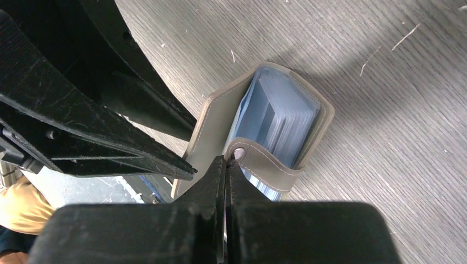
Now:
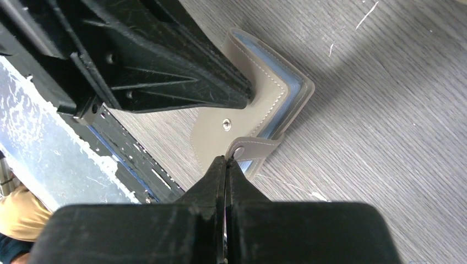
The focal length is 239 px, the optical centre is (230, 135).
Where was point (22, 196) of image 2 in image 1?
[24, 189]
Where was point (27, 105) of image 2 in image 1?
hidden
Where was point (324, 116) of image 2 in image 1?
[348, 134]
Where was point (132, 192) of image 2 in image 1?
[138, 194]
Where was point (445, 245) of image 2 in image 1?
out of view
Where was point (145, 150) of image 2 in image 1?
hidden
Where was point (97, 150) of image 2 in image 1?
hidden
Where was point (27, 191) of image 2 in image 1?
[29, 184]
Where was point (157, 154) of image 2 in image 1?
hidden
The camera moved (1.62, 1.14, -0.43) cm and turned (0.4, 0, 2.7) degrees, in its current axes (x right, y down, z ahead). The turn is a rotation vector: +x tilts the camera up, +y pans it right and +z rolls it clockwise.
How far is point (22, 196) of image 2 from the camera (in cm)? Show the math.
Same point in image 1: (24, 189)
Lens distortion: small
Without the rotation = (24, 189) rotated by (-0.4, 0, -2.7) degrees = (26, 200)
Disparity in x = 26 - 22 = 4 px, too small to triangulate
Depth ≈ 73.1 cm
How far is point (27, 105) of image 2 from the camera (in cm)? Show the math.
Same point in image 1: hidden, so can't triangulate
Depth ≈ 42.3 cm
